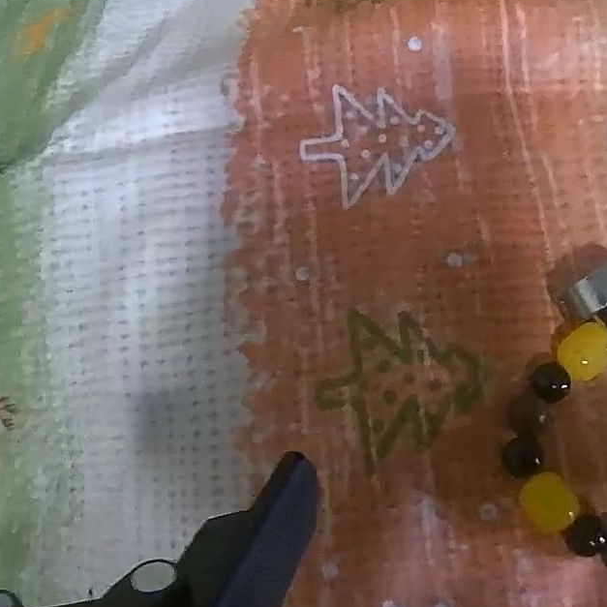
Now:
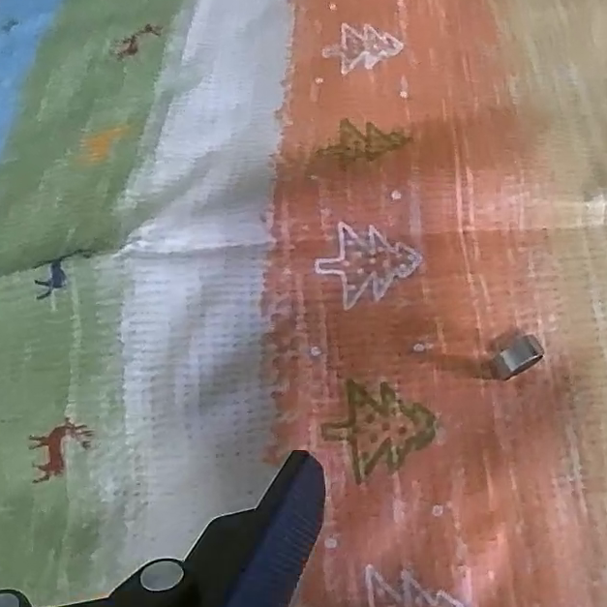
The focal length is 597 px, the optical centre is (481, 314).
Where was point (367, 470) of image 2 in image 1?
[382, 450]
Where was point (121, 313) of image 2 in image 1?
[40, 240]
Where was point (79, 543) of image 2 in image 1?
[9, 556]
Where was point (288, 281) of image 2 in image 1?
[262, 174]
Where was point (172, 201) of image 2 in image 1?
[110, 84]
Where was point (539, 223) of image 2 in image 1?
out of view
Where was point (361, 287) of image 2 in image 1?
[368, 176]
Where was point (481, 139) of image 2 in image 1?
out of view
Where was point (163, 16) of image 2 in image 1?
out of view
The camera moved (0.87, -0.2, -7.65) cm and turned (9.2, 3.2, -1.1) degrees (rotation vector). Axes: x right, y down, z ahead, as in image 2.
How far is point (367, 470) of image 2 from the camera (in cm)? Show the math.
Same point in image 1: (382, 450)
Lens distortion: too large to triangulate
Depth by eye ≈ 20.3 cm
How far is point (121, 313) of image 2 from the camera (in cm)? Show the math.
Same point in image 1: (40, 240)
Lens distortion: too large to triangulate
Depth by eye ≈ 21.7 cm
